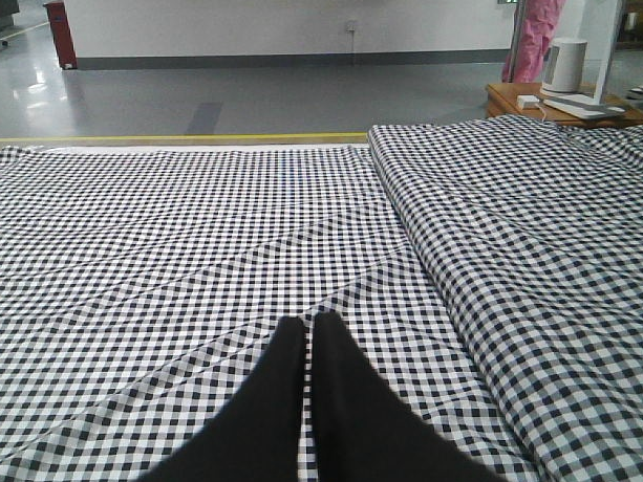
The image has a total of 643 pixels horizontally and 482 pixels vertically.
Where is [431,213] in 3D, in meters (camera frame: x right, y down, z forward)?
(0.207, -0.053, 0.978)

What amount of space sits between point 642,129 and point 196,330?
53.59 inches

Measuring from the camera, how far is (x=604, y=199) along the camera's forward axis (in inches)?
38.70

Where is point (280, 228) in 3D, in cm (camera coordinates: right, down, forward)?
(-8.5, -2.5, 107.7)

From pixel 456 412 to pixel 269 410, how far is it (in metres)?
0.638

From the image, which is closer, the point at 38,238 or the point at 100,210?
the point at 38,238

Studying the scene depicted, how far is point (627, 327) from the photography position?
25.96 inches

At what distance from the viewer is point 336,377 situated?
0.089 m

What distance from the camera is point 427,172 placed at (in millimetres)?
1149

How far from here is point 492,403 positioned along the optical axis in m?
0.668

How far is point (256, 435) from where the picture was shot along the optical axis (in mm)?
71

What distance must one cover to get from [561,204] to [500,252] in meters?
0.217

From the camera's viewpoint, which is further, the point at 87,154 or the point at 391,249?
the point at 87,154

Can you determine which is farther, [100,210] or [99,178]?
[99,178]

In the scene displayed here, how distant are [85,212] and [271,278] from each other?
51.4 centimetres

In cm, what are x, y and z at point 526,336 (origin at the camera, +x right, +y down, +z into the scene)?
(25.6, 12.0, 66.3)

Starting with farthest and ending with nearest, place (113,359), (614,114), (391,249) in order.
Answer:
1. (614,114)
2. (391,249)
3. (113,359)

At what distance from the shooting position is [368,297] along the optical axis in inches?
34.54

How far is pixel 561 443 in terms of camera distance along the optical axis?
1.794ft

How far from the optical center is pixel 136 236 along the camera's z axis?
1055mm

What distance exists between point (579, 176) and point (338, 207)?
19.60 inches

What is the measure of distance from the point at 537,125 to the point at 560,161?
0.260 m

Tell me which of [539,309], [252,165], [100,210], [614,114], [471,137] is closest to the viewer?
[539,309]
